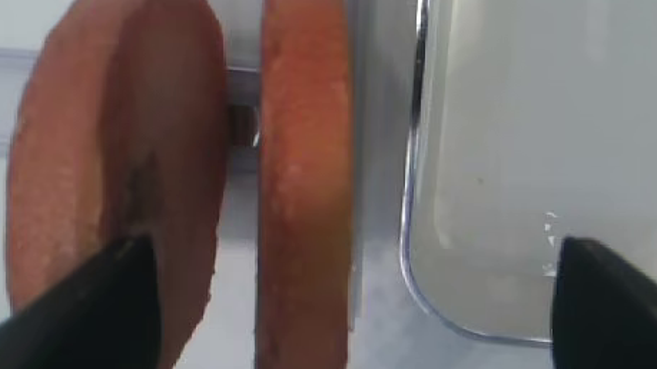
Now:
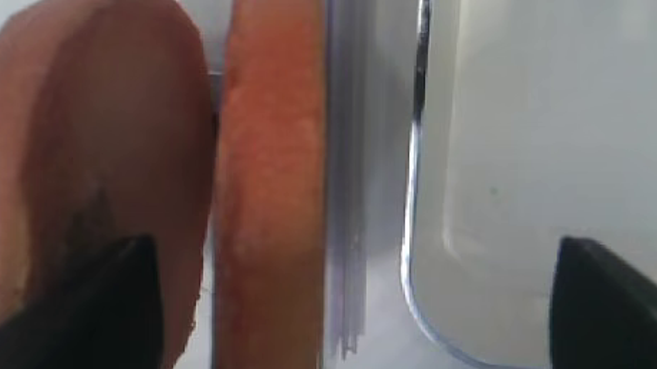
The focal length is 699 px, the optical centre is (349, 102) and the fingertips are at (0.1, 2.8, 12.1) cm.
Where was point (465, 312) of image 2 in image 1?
[456, 290]
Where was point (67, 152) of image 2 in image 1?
[129, 115]
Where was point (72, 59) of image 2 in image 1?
[131, 35]
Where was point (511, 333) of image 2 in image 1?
[498, 310]
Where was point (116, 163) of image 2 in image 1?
[162, 132]
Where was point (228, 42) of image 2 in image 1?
[265, 23]
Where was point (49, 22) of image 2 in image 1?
[112, 3]
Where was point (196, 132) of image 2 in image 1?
[217, 117]
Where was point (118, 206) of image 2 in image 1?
[164, 169]
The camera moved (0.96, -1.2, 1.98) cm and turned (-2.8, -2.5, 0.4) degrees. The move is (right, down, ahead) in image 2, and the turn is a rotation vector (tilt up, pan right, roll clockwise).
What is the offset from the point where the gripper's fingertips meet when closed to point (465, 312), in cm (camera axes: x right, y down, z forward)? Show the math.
In image 1: (456, 290)
Lens distortion: small
Corrected for the turn = (456, 290) rotated by (2.8, 2.5, -0.4) degrees = (487, 254)
Disparity in y = 254 − 312 = -58 px
Pixels from centre = 254 − 102 = 152 px
Depth = (focal length × move down − pixels from centre × move ahead) ÷ disparity = (699 × (-1.2) − 152 × 1.98) ÷ (-58) = (-838.8 − 300.96) ÷ (-58) = -1139.76 ÷ (-58) = 19.7 cm
Right of the camera = (x − centre x) × depth ÷ focal length = (465 − 349) × 19.7 ÷ 699 = 3.3 cm
Down from the camera = (y − centre y) × depth ÷ focal length = (312 − 102) × 19.7 ÷ 699 = 5.9 cm
From the fingertips = (right, down, depth) − fingertips = (3.3, 5.9, 19.7) − (0.1, 2.8, 12.1) = (3.2, 3.1, 7.6) cm
Between the fingers? no
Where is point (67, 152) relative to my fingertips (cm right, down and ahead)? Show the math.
In image 1: (129, 115)
Lens distortion: small
Corrected for the turn = (129, 115) rotated by (2.8, 2.5, -0.4) degrees = (162, 82)
Disparity in x = 162 − 67 = 95 px
Pixels from centre = 162 − 349 = -187 px
Depth = (focal length × move right − pixels from centre × move ahead) ÷ disparity = (699 × 0.96 − (-187) × 1.98) ÷ 95 = (671.04 − (-370.26)) ÷ 95 = 1041.3 ÷ 95 = 11.0 cm
Right of the camera = (x − centre x) × depth ÷ focal length = (67 − 349) × 11.0 ÷ 699 = -4.4 cm
Down from the camera = (y − centre y) × depth ÷ focal length = (152 − 102) × 11.0 ÷ 699 = 0.8 cm
From the fingertips = (right, down, depth) − fingertips = (-4.4, 0.8, 11.0) − (0.1, 2.8, 12.1) = (-4.5, -2.0, -1.1) cm
Between the fingers? no
